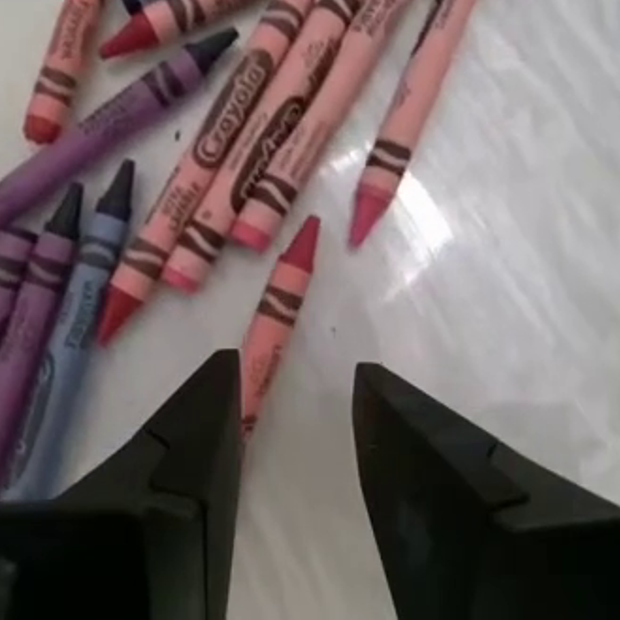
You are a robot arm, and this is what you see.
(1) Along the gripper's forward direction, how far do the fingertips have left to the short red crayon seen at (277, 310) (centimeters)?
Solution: That'd be 2.0 cm.
